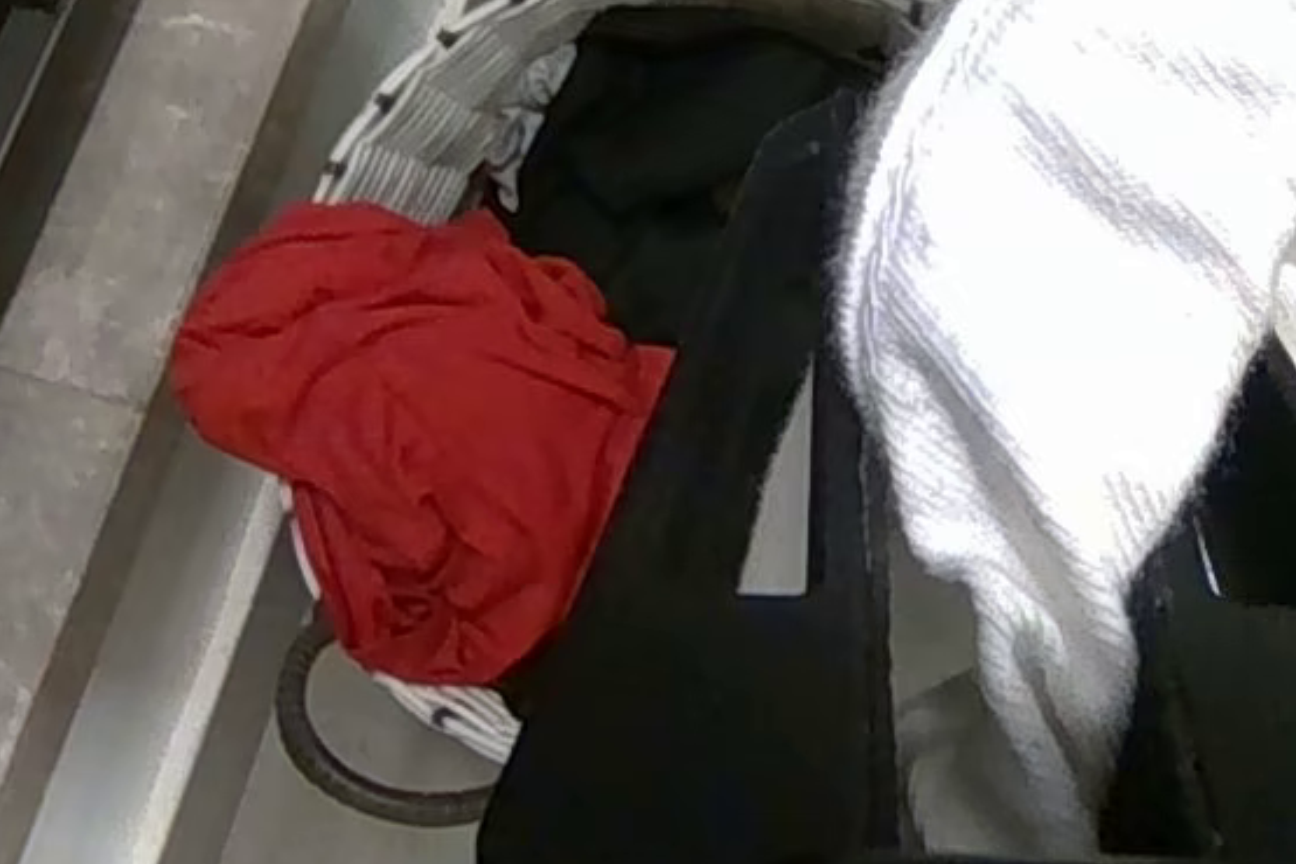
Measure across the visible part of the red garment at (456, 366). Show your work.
Physical span ≈ 15.9 cm
Edges: (304, 540), (551, 259)
Span in pixels = sqrt((551 - 304)^2 + (540 - 259)^2) = 374 px
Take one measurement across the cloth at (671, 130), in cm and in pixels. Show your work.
Physical span ≈ 14.1 cm
Edges: (576, 263), (752, 19)
Span in pixels = sqrt((752 - 576)^2 + (263 - 19)^2) = 301 px
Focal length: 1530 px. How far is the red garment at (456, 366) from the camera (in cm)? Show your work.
Depth = focal length * physical span / span in pixels = 1530 * 15.9 / 374 = 65.0 cm
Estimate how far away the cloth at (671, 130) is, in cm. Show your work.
Depth = focal length * physical span / span in pixels = 1530 * 14.1 / 301 = 71.7 cm
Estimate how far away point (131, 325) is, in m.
0.773
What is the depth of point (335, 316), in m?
0.664
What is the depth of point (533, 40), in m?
0.747
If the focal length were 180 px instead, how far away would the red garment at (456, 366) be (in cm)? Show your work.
Depth = focal length * physical span / span in pixels = 180 * 15.9 / 374 = 7.7 cm
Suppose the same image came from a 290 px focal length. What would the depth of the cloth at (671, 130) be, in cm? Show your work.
Depth = focal length * physical span / span in pixels = 290 * 14.1 / 301 = 13.6 cm
